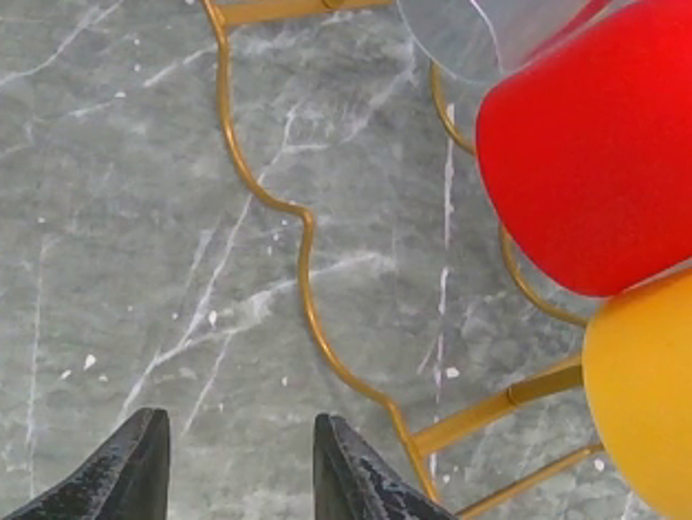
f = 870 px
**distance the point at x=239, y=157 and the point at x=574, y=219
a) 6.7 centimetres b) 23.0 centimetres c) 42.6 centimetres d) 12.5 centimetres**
b

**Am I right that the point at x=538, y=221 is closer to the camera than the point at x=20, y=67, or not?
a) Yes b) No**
a

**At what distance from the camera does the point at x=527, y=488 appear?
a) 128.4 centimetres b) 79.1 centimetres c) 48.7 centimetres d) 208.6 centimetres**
c

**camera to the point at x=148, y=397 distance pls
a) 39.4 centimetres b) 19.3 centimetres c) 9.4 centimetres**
a

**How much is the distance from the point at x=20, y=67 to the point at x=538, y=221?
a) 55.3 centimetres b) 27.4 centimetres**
b

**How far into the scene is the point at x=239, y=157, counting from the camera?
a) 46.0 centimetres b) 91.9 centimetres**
a

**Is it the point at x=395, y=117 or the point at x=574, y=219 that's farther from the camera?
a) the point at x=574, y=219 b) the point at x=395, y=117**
b

